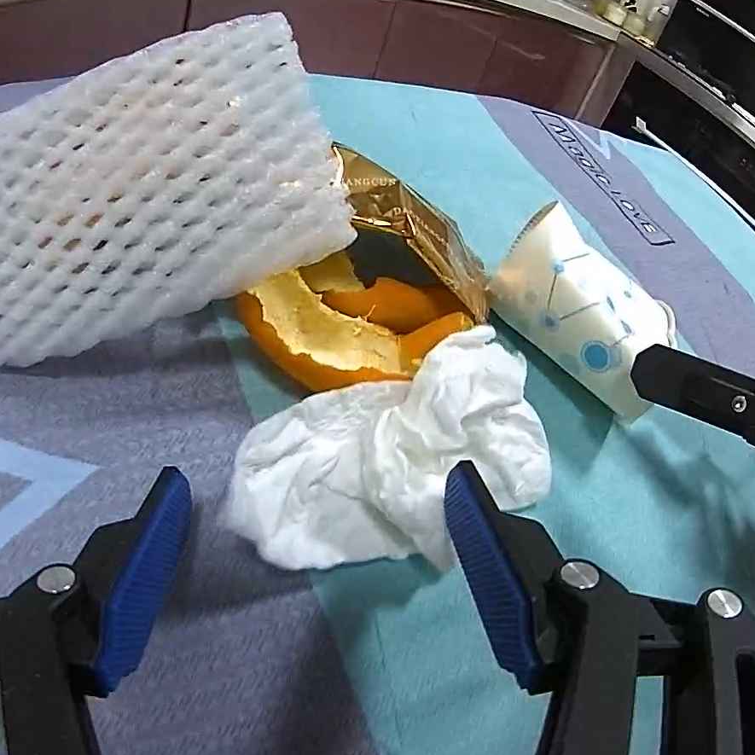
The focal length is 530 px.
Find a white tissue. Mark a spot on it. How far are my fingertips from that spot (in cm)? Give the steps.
Where the fingertips would meet: at (316, 478), depth ≈ 13.1 cm
White tissue: at (339, 479), depth ≈ 12.4 cm
Ahead = object depth - fingertip depth = 12.4 - 13.1 = -0.7 cm
Right of the fingertips ≈ 0.5 cm
Down from the fingertips ≈ -0.2 cm
Total distance = sqrt(ahead^2 + right^2 + down^2) = sqrt((-0.7)^2 + 0.5^2 + (-0.2)^2) = 0.9 cm
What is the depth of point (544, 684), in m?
0.062
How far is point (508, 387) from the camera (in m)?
0.137
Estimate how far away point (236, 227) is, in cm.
13.0
